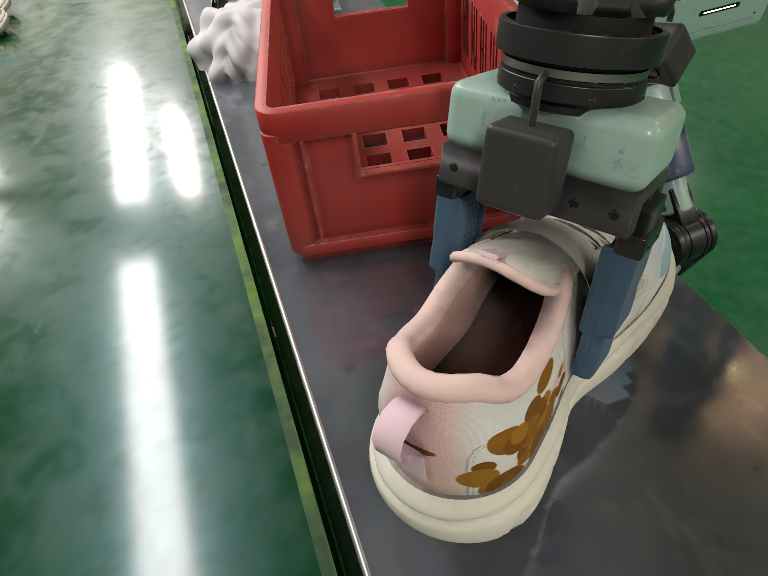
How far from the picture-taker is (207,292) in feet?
1.791

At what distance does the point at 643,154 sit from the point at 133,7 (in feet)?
3.902

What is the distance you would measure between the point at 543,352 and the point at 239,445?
9.86 inches

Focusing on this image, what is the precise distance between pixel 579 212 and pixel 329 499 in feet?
1.208

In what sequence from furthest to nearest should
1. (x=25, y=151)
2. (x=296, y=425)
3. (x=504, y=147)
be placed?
(x=25, y=151), (x=296, y=425), (x=504, y=147)

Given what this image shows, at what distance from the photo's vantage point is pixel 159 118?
804mm

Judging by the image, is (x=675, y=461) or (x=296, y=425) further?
(x=296, y=425)

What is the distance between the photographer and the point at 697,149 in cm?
192.0

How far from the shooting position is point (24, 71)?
3.181ft

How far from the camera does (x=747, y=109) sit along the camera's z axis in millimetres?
2061

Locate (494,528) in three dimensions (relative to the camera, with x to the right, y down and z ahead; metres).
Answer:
(0.053, 0.115, 0.284)

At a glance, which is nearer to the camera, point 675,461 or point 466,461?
point 466,461

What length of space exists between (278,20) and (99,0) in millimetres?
769

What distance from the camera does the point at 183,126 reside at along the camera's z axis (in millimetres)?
781

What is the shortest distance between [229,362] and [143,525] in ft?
0.449

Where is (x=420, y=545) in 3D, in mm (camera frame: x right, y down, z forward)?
(21, 151, 350)

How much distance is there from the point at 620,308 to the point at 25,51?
1133 mm

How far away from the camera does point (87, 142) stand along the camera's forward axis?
775 mm

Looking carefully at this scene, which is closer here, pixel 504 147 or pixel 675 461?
pixel 504 147

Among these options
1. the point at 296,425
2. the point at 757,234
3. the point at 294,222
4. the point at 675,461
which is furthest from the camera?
the point at 757,234

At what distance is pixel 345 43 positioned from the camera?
2.465 ft

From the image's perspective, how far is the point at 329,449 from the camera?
1.312ft

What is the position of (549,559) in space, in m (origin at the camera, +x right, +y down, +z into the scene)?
(0.094, 0.153, 0.337)
